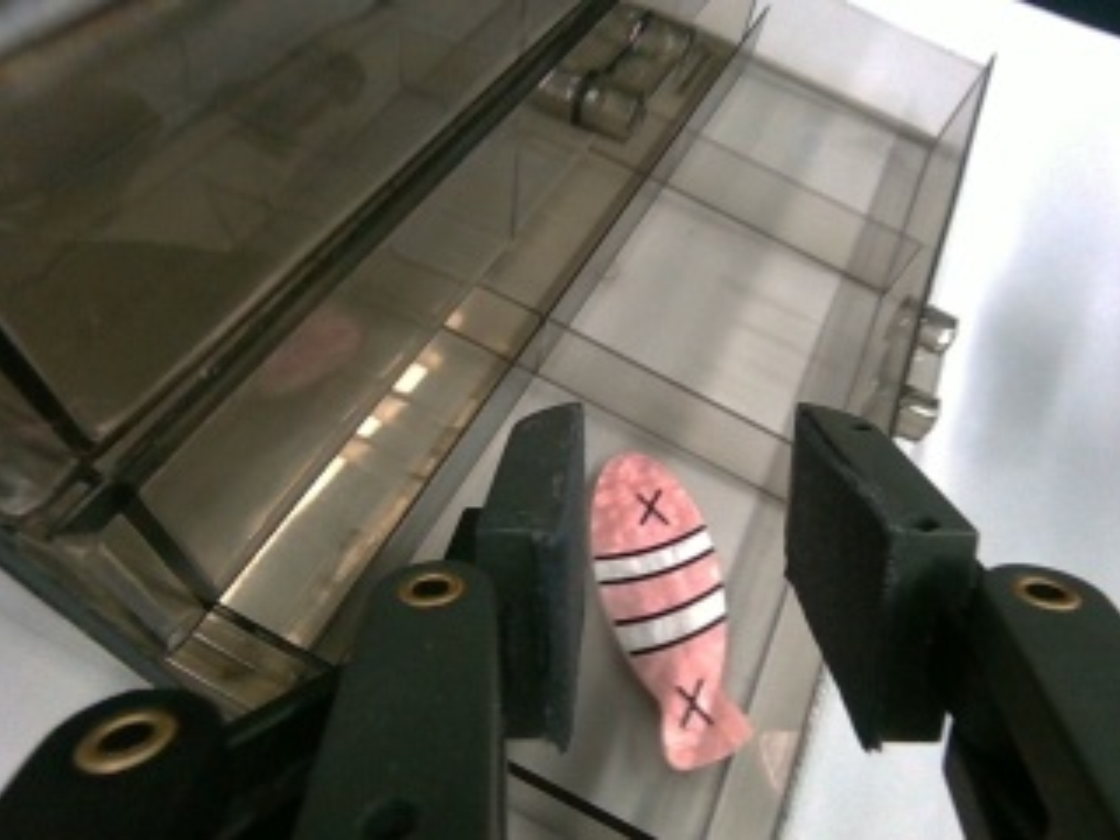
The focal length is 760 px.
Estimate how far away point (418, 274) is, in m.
0.10
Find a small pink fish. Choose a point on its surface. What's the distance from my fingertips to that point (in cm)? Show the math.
Where the fingertips would meet: at (688, 470), depth ≈ 11.4 cm
Small pink fish: at (656, 568), depth ≈ 13.0 cm
Ahead = object depth - fingertip depth = 13.0 - 11.4 = 1.6 cm
Right of the fingertips ≈ -0.4 cm
Down from the fingertips ≈ 1.8 cm
Total distance = √(ahead² + right² + down²) = √(1.6² + (-0.4)² + 1.8²) = 2.4 cm
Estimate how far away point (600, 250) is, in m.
0.18
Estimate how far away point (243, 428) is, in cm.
7.7
